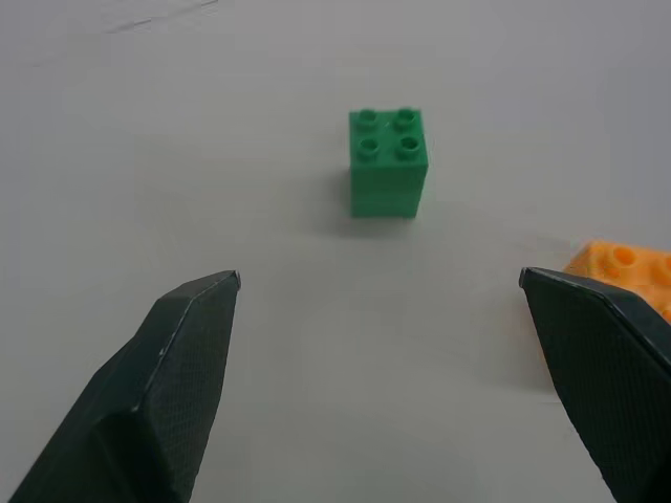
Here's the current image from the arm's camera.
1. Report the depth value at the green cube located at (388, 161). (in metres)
0.154m
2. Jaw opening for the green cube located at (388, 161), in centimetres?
2.8cm
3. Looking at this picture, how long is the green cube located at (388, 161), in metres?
0.044m
